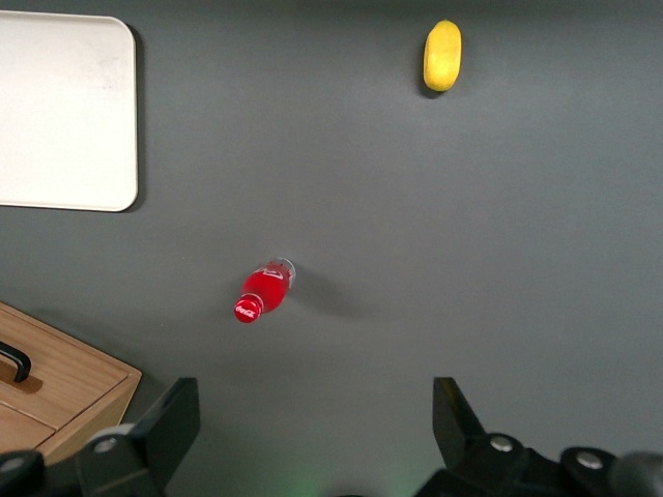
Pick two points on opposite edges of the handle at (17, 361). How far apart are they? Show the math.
Actual size ≈ 5.2 cm
Endpoints: (8, 344), (26, 378)
Size in the image = √((26 - 8)² + (378 - 344)²) = 38 px
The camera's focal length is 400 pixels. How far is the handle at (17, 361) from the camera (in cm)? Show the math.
Depth = focal length × actual size / size in the image = 400 × 5.2 / 38 = 54.7 cm
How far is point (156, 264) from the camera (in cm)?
61.1
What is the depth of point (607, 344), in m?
0.621
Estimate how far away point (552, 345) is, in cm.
62.2
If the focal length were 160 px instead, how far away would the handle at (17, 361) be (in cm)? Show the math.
Depth = focal length × actual size / size in the image = 160 × 5.2 / 38 = 21.9 cm
